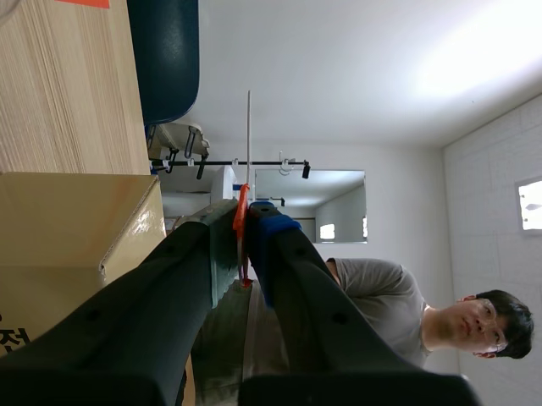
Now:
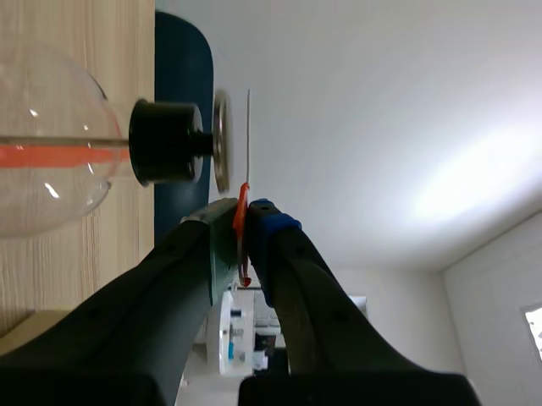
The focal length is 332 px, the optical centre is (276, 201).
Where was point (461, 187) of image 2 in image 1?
[482, 53]
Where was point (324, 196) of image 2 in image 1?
[328, 65]
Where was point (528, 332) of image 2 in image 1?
[517, 205]
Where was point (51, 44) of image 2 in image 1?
out of view
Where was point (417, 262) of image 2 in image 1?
[419, 138]
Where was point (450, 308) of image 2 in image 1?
[444, 183]
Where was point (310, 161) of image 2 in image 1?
[314, 21]
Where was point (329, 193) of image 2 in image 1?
[334, 61]
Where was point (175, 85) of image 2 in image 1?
out of view
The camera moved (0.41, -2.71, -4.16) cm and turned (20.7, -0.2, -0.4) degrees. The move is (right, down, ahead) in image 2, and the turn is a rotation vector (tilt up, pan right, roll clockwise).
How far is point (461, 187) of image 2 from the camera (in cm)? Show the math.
Match in image 1: (482, 53)
Lens distortion: small
With the camera's turn undone = (482, 53) rotated by (-20.7, 0.2, 0.4) degrees = (467, 183)
Shift in x = 467 - 461 = 6 px, too small to triangulate
Depth by eye ≈ 166.3 cm
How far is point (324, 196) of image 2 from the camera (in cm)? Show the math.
Match in image 1: (328, 65)
Lens distortion: small
With the camera's turn undone = (328, 65) rotated by (-20.7, 0.2, 0.4) degrees = (326, 192)
Shift in y = 192 - 196 = -4 px, too small to triangulate
Depth by eye ≈ 175.9 cm
